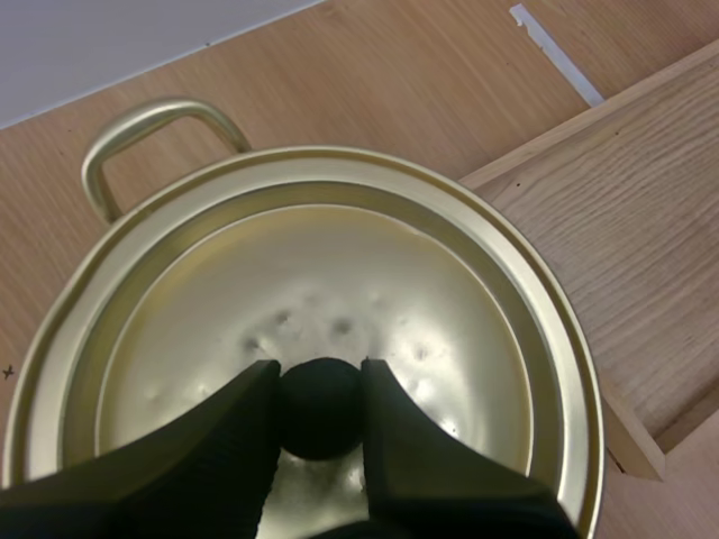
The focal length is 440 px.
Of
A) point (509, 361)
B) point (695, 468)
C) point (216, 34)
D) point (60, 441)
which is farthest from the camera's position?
point (216, 34)

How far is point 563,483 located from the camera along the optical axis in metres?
0.133

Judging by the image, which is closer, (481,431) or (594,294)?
(481,431)

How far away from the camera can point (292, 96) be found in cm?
24.7

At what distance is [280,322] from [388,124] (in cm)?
15.5

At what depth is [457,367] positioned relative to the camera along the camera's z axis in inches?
5.52

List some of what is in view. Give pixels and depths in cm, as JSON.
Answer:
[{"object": "lid", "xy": [336, 252], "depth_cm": 14.7}]

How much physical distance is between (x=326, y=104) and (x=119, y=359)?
17.5 centimetres

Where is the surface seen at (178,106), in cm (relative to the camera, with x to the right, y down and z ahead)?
(-5.9, -5.0, 13.5)

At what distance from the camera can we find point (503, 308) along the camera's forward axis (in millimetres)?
151

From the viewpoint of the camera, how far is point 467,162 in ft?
0.812

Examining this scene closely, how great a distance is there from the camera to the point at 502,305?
15.1 cm

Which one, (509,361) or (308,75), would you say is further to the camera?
(308,75)

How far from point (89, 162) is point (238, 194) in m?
0.044

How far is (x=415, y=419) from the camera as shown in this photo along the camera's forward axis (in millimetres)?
84

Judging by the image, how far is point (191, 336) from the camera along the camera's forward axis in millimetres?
134

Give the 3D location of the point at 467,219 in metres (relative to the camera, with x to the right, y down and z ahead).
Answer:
(0.035, -0.017, 0.154)

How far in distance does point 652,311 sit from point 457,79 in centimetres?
17.0
